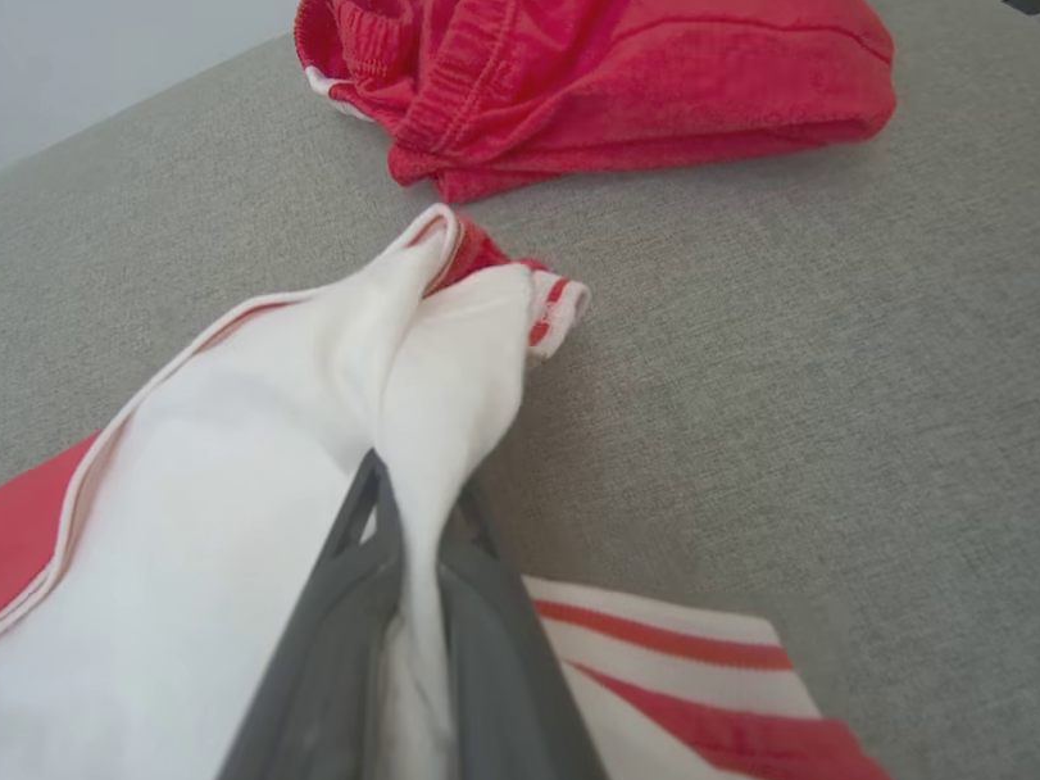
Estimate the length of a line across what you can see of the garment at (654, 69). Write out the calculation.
Real span: about 19.2 cm
Edges: (304, 69), (890, 69)
Span in the image = 890 - 304 = 586 px
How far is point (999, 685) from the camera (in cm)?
11.9
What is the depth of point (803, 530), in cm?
14.1
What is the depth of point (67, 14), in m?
0.425
